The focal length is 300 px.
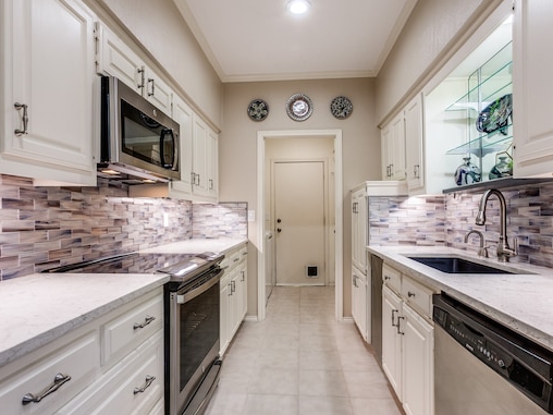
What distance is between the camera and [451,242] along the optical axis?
2.39 meters

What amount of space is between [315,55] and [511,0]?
186cm

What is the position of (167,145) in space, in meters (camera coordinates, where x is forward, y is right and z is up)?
(1.87, -0.67, 0.38)

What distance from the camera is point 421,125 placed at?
2.19 metres

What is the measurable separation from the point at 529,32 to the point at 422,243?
173 cm

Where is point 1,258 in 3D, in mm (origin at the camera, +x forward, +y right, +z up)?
(1204, -1085, -204)

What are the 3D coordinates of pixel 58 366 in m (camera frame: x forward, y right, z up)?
(0.76, -0.55, -0.40)

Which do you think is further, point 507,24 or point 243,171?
point 243,171

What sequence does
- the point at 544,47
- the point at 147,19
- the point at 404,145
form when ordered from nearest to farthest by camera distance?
the point at 544,47
the point at 147,19
the point at 404,145

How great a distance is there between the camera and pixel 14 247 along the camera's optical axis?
126 cm

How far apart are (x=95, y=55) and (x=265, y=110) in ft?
6.99

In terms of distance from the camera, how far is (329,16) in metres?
2.35

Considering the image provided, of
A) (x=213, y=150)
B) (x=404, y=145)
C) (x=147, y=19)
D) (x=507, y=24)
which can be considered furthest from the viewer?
(x=213, y=150)

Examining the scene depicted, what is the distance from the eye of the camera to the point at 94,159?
135 centimetres

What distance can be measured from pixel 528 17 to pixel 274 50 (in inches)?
82.1

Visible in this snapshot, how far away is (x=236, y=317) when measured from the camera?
109 inches

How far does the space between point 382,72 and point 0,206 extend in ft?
10.2

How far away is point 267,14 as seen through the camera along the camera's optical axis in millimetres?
2327

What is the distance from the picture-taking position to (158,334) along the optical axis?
4.27 ft

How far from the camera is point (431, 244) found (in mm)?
2516

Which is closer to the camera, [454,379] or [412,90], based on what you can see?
[454,379]

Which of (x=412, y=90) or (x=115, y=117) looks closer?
(x=115, y=117)

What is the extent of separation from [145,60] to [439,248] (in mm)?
2436
